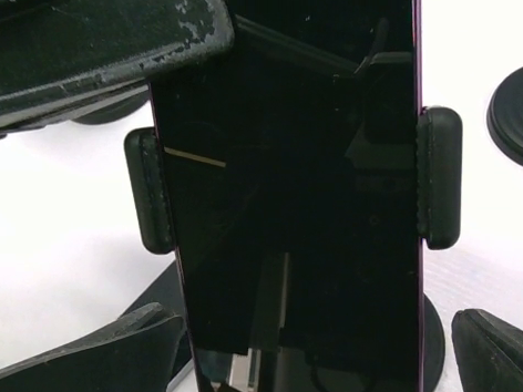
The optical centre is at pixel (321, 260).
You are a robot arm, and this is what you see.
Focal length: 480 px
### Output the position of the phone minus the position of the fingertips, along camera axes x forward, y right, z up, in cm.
[-3.1, -0.6, 5.4]

